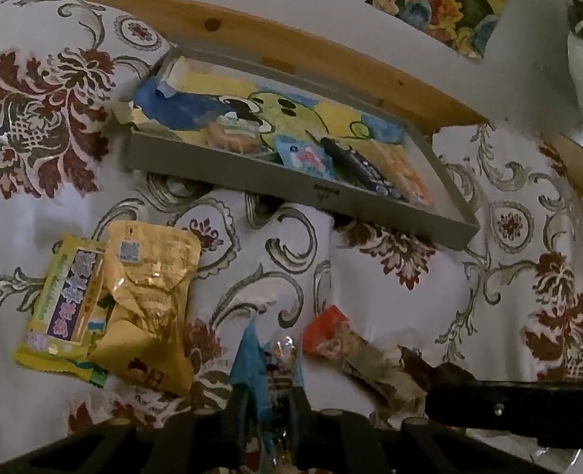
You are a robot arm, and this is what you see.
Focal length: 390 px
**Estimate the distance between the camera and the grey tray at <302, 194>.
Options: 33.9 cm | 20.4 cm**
33.9 cm

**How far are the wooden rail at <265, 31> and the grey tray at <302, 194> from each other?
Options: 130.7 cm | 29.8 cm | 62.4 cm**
29.8 cm

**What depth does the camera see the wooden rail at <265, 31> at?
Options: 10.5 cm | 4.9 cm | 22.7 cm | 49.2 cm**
49.2 cm

